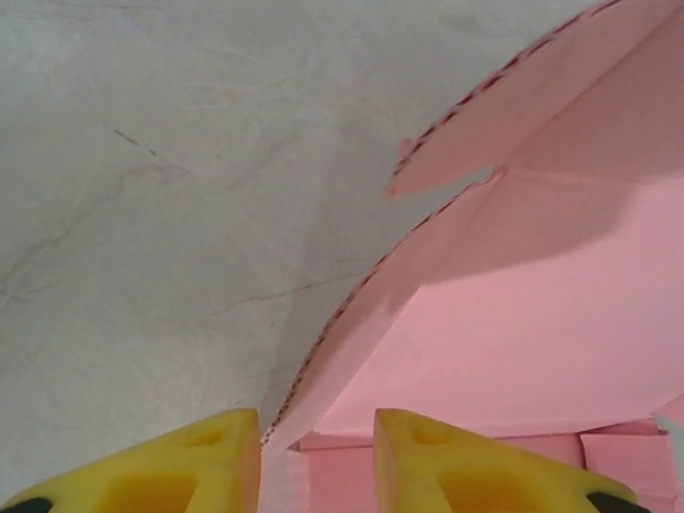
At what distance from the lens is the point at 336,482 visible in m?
0.195

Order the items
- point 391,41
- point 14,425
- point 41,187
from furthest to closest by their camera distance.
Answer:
1. point 391,41
2. point 41,187
3. point 14,425

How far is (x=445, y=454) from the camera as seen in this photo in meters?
0.075

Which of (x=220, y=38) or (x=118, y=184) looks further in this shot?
(x=220, y=38)

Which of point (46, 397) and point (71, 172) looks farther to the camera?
point (71, 172)

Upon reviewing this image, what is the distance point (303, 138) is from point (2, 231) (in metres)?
0.119

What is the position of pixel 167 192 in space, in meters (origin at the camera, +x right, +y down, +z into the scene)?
(-0.064, -0.024, 0.202)

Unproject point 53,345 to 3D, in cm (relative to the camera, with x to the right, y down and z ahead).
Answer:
(-9.2, 2.8, 17.2)

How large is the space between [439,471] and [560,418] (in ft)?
0.491

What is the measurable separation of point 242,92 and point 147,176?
5.6cm

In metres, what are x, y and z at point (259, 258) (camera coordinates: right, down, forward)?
(-0.031, 0.001, 0.210)

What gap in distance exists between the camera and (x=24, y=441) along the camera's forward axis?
0.533 feet

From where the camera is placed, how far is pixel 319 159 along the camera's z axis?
0.768ft

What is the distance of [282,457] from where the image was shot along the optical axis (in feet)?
0.631

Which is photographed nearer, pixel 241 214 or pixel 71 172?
pixel 71 172

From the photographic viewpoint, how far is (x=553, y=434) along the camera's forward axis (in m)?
0.211

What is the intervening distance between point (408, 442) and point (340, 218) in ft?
0.520

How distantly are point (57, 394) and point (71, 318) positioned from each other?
0.024 m

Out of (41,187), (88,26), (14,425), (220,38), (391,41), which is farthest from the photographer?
(391,41)

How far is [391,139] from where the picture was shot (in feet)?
0.833

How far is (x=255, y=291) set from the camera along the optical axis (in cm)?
20.7

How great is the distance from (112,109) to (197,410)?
0.372 feet

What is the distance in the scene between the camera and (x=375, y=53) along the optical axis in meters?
0.264
